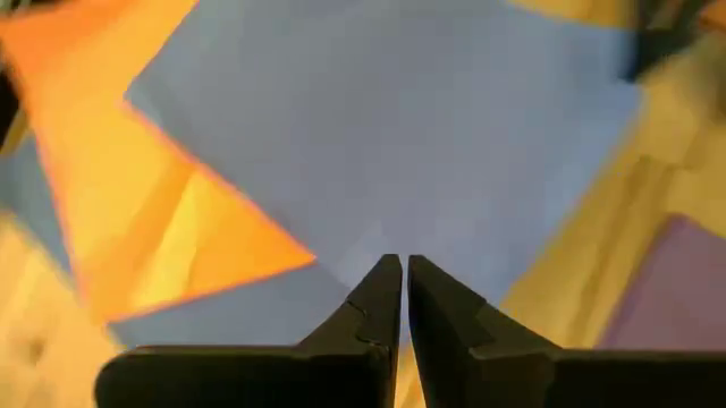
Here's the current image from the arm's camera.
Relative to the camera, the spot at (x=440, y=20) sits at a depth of 27.1 cm.
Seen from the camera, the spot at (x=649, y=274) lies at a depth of 26.1 cm.
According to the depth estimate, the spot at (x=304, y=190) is 27.2 cm from the camera.
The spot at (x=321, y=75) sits 27.4 cm from the camera.
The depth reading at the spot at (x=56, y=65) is 28.3 cm.
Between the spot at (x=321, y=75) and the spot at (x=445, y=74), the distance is 9.1 cm.
